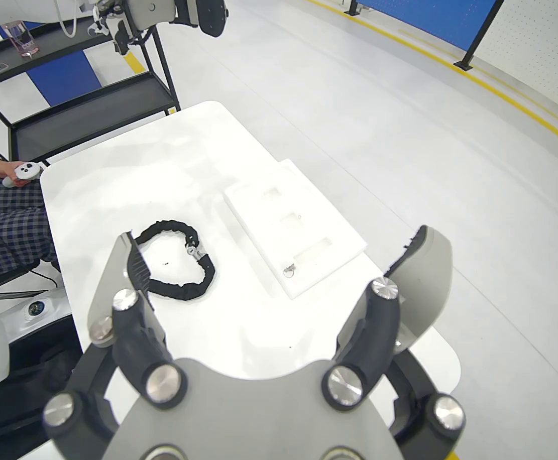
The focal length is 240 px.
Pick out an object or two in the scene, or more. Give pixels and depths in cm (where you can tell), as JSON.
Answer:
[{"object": "controller", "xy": [21, 173]}, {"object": "lock", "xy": [178, 259], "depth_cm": 52.4}, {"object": "black shelf cart", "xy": [83, 100], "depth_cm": 110.4}, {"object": "key", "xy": [289, 268], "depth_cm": 49.7}]

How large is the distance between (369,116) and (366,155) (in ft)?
1.41

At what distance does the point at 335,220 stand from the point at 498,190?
5.210 feet

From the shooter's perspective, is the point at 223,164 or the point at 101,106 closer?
the point at 223,164

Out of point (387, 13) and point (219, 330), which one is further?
point (387, 13)

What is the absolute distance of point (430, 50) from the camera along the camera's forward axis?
2358 millimetres

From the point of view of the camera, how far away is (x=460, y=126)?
179.0 centimetres

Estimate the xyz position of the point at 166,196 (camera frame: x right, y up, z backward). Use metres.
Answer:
(-0.299, 0.087, -0.602)

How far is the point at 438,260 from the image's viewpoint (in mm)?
86

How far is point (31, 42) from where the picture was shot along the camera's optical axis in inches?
28.97

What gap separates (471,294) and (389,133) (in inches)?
44.82

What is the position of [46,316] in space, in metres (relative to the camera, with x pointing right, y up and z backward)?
(-0.707, -0.266, -0.657)

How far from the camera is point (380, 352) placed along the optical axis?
69 mm

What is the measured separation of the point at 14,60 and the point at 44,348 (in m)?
1.03

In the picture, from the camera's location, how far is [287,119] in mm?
1700

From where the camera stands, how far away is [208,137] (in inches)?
28.09

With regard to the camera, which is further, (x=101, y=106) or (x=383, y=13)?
(x=383, y=13)

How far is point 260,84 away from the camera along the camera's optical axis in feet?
6.26
